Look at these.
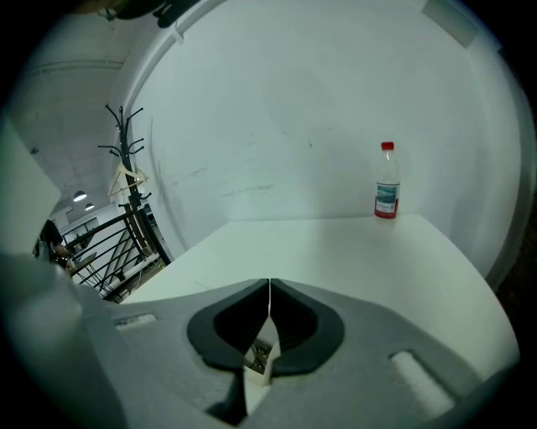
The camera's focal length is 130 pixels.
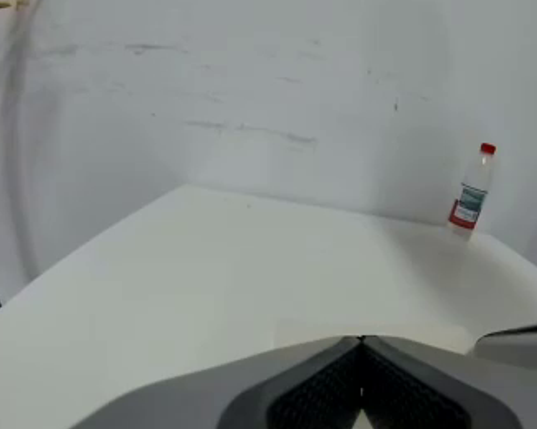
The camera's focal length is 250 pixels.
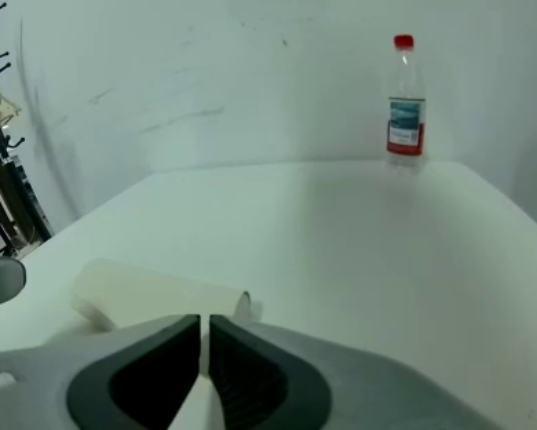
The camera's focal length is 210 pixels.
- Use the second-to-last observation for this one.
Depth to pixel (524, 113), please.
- 38.7cm
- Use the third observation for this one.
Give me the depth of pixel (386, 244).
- 23.3cm
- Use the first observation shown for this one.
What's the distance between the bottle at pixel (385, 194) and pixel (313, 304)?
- 33.6cm
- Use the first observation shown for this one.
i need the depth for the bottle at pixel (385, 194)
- 24.7cm
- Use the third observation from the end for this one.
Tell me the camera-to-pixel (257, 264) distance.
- 30.3cm
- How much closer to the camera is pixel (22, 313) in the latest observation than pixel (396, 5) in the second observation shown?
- 26.1cm
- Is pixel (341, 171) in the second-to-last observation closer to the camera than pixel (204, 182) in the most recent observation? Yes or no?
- no
